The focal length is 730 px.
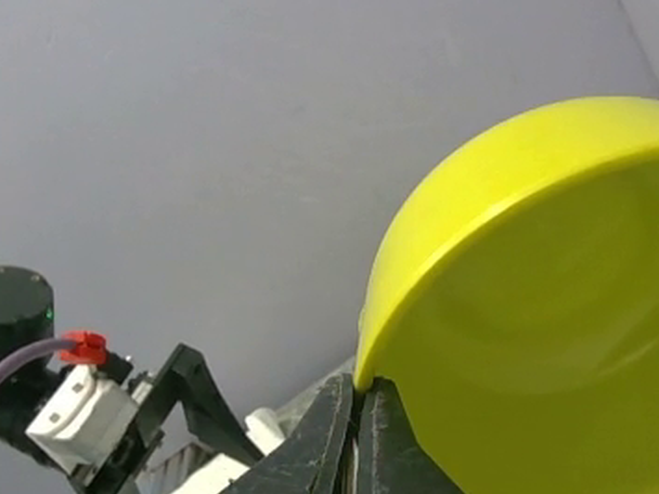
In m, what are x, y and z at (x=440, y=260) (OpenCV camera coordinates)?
(0.018, 0.002, 0.117)

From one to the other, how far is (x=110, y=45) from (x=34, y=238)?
0.766 feet

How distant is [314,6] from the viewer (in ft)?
2.37

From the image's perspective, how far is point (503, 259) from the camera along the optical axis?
0.586ft

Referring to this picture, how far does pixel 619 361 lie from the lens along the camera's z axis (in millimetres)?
186

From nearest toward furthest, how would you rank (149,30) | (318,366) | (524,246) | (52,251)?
(524,246) → (149,30) → (52,251) → (318,366)

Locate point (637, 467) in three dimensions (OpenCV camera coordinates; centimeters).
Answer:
(7.9, 5.6, 17.7)

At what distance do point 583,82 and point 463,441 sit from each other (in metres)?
0.67

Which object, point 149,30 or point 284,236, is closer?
point 149,30

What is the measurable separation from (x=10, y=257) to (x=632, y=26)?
2.319 feet

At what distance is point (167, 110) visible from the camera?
76.5 cm

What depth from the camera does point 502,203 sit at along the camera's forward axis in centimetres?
11.3

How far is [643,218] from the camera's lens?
0.17 meters

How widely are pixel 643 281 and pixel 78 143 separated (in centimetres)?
69.5

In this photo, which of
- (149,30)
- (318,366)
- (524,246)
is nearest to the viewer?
(524,246)

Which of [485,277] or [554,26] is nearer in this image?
[485,277]

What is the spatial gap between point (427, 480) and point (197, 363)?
1.361 feet

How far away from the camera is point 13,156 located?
780mm

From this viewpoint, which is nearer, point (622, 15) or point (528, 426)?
point (528, 426)

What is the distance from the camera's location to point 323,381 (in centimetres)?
89.0

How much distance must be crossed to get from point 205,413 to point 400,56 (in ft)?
1.38

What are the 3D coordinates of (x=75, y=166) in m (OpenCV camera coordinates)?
(-0.263, -0.083, 0.788)

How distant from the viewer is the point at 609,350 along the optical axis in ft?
0.61
